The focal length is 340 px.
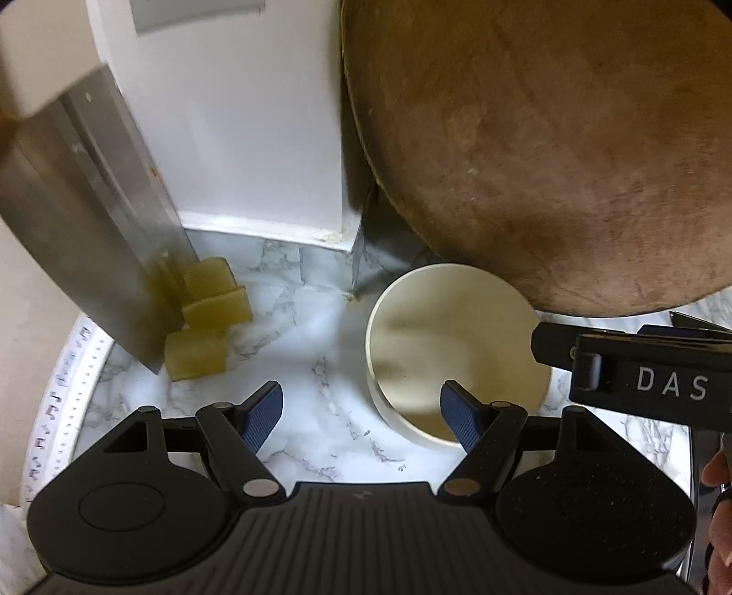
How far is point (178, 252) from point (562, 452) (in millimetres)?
244

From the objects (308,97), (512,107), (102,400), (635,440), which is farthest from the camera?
(635,440)

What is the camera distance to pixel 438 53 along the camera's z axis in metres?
0.101

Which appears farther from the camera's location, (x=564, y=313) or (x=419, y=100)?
(x=564, y=313)

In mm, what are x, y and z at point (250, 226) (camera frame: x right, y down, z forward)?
(-76, -50, 220)

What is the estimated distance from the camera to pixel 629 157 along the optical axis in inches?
4.61

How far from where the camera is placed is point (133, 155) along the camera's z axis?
0.501 feet

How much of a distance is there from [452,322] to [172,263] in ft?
0.633

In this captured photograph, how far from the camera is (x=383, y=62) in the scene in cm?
10.8

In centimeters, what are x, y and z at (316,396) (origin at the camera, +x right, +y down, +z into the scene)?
(-3.0, 6.3, 21.8)

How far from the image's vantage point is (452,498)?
55mm

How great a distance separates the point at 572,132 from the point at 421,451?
19.7 cm

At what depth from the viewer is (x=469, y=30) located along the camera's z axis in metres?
0.090

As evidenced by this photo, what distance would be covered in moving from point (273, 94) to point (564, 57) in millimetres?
129

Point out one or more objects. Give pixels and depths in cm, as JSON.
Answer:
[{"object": "steel panel", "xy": [77, 219], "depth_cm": 12.7}, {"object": "marble counter", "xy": [311, 366], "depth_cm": 22.9}]

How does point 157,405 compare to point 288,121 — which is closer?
point 288,121

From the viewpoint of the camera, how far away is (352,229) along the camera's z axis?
22.1 centimetres

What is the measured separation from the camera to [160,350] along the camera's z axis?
214 mm
